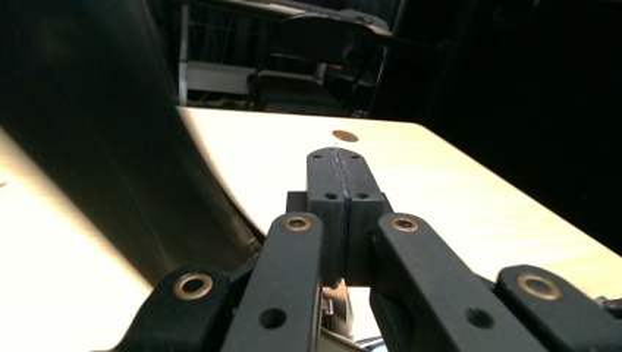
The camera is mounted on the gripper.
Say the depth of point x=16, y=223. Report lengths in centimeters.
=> 25.3 cm
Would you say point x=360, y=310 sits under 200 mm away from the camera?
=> No
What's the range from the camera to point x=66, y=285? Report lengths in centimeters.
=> 21.9 cm
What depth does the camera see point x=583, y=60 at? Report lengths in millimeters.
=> 982 mm
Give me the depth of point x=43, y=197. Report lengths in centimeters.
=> 28.3 cm
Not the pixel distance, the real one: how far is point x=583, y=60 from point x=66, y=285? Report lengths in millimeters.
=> 1341 mm
